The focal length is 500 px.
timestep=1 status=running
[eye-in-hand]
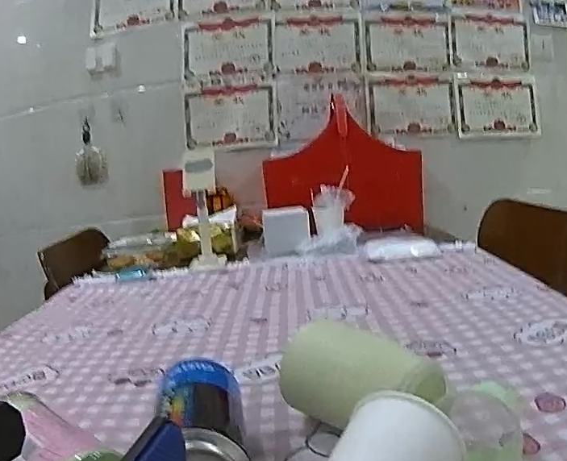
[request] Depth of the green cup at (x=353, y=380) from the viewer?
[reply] 32 cm.
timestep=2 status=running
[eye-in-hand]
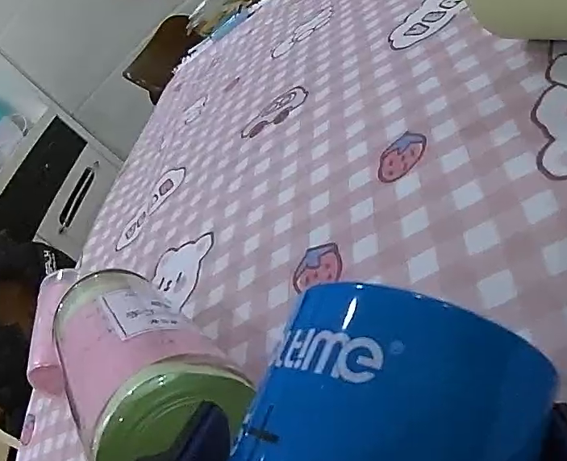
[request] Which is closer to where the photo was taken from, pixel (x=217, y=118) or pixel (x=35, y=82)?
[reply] Pixel (x=217, y=118).
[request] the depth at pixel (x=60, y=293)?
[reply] 31 cm.
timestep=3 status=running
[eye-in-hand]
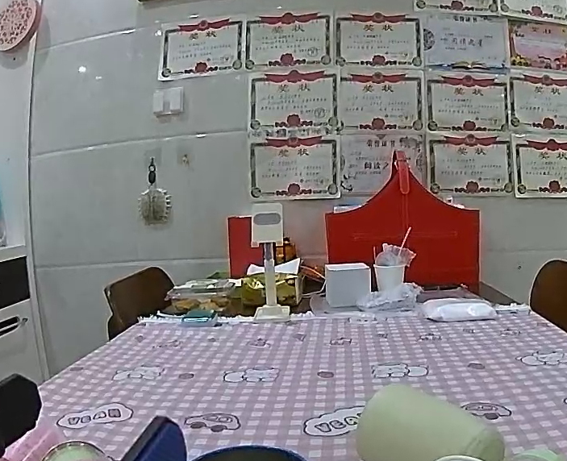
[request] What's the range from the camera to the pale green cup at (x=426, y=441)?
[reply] 34 cm.
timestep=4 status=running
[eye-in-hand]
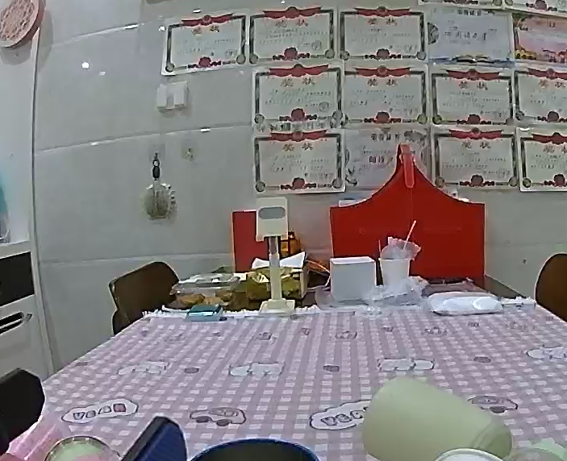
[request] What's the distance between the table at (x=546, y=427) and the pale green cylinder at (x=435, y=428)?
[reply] 17 cm.
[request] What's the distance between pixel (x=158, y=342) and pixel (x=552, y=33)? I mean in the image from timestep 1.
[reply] 151 cm.
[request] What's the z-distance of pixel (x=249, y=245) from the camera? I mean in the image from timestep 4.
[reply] 138 cm.
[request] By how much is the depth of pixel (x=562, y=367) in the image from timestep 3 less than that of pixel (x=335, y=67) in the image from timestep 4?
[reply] 89 cm.
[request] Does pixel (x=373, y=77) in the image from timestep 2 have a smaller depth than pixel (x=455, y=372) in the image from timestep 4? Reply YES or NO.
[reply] YES.
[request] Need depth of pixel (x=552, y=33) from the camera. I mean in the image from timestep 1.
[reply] 138 cm.
